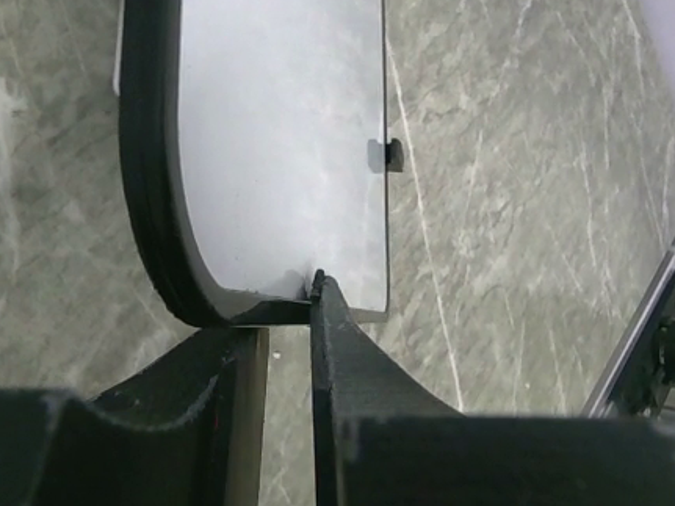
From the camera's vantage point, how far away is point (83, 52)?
0.283 metres

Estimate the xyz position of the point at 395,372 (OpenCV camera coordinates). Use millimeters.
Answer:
(8, 17, 91)

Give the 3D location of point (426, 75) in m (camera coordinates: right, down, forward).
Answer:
(0.064, -0.128, 0.439)

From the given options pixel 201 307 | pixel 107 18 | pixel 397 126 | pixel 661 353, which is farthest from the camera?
pixel 661 353

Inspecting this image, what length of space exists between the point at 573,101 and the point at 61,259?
47.5 centimetres

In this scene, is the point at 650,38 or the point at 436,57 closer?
the point at 436,57

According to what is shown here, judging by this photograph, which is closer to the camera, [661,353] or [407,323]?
[407,323]

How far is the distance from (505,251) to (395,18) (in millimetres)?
199

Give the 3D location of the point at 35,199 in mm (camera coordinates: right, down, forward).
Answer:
(-136, -24, 268)

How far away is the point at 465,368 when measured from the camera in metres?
0.454

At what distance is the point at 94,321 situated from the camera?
11.23 inches

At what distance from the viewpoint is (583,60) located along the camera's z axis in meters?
0.584

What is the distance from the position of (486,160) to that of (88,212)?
30.8 cm

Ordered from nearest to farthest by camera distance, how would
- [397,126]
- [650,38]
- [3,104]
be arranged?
[3,104] < [397,126] < [650,38]

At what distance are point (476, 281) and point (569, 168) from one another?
0.561 ft

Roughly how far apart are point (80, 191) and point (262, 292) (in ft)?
0.609

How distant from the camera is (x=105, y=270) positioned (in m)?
0.289

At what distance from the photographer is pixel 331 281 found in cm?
14.3

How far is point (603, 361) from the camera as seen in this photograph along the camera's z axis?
0.582m

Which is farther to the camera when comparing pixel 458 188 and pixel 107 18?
pixel 458 188

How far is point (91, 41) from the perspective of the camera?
0.286 metres

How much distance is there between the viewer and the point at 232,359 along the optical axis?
0.093 m

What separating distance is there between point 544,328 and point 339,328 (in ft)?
1.474
